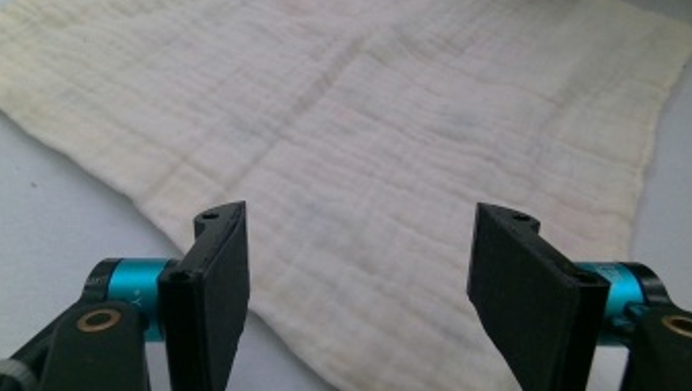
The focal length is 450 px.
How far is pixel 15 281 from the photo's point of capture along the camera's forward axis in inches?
5.13

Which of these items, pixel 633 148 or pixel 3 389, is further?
pixel 633 148

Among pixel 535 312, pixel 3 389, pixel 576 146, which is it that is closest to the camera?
pixel 3 389

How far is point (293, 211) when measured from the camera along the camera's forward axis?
16.2cm

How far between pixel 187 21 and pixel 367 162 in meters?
0.126

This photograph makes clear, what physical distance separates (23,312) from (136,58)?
127 mm

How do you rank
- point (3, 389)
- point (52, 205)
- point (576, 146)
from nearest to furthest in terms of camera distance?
point (3, 389) < point (52, 205) < point (576, 146)

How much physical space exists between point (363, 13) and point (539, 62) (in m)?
0.098

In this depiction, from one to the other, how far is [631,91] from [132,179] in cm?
24.4

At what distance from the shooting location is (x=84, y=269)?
0.136m

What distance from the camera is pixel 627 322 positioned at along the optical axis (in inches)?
2.93

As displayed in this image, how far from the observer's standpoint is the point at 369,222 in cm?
16.4

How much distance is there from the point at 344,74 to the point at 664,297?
0.548 ft

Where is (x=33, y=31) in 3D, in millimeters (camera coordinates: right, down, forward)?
(-150, -79, 206)

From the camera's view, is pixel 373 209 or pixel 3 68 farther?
pixel 3 68

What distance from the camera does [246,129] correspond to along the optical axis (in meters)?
0.184

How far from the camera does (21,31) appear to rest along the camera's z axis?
20.5 centimetres

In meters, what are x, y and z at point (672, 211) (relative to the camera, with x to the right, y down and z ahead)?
(0.134, 0.007, 0.190)

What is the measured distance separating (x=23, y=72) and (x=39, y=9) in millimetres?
52

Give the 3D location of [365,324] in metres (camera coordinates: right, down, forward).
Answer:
(0.006, 0.041, 0.139)

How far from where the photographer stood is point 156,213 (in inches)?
6.01

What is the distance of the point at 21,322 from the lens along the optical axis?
12.3 centimetres

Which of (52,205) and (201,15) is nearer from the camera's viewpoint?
(52,205)
